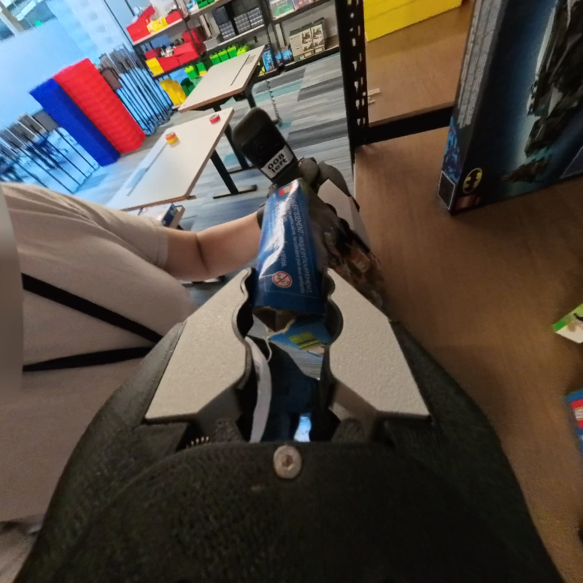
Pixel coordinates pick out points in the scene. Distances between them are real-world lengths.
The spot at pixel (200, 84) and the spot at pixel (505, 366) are 370 centimetres apart.
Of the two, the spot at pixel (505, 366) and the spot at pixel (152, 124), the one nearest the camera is the spot at pixel (505, 366).
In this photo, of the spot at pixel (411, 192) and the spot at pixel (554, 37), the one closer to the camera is the spot at pixel (554, 37).
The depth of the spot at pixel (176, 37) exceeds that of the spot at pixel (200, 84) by 163 centimetres.
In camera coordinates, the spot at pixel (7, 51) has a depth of 370 centimetres.
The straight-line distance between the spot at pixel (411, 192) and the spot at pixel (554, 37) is 19 centimetres.
